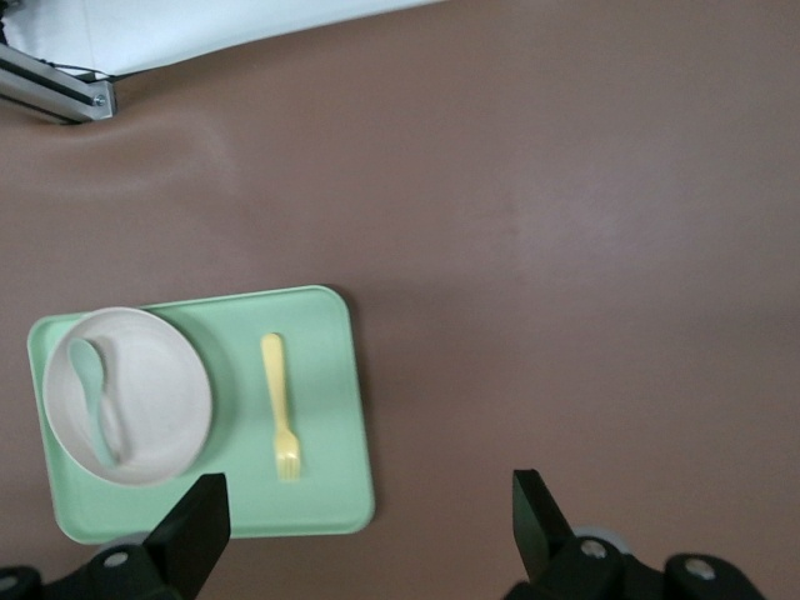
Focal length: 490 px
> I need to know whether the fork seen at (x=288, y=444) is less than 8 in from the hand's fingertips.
No.
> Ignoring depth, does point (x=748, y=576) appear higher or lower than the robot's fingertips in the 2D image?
Lower.
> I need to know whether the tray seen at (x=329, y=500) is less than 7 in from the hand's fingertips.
No.
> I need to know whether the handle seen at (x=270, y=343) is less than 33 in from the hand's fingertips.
Yes.
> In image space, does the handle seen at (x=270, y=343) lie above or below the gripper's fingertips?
Above.
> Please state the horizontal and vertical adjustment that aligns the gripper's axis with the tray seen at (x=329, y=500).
2.6 in to the left, 7.6 in down.
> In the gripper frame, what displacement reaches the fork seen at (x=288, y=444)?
4.3 in to the left, 5.3 in down, 13.5 in forward.
